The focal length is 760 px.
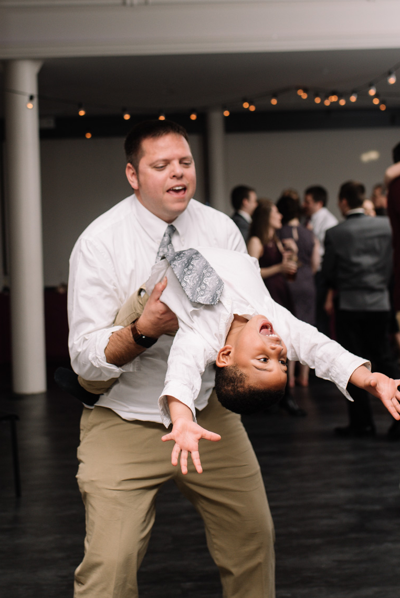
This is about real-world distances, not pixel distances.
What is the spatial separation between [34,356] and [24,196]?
1515 millimetres

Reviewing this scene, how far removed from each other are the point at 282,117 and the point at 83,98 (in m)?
3.49

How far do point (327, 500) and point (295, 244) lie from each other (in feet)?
9.70

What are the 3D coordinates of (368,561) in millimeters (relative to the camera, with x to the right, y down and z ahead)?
(649, 1010, 2877)

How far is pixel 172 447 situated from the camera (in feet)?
5.96

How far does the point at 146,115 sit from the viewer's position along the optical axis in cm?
1148

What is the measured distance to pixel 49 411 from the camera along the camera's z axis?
617 centimetres

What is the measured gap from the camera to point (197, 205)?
1967mm

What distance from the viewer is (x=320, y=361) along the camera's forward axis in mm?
1624

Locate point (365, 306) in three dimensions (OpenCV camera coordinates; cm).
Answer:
(101, 5, 467)

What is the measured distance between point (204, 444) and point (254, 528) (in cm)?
23

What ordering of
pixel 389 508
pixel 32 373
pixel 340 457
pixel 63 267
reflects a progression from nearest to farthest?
pixel 389 508
pixel 340 457
pixel 32 373
pixel 63 267

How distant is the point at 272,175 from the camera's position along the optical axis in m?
12.4

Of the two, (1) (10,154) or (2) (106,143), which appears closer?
(1) (10,154)

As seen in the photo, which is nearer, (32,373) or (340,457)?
(340,457)

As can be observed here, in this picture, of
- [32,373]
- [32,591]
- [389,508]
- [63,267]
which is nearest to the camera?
[32,591]

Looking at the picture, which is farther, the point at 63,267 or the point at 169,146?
the point at 63,267

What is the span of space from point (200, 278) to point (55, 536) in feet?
6.68

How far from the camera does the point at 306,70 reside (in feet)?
28.8

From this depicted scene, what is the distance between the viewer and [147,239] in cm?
187

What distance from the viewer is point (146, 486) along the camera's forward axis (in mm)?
1748

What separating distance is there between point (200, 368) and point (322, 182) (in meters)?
11.2

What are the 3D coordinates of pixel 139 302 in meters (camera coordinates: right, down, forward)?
(-0.14, 0.01, 1.75)
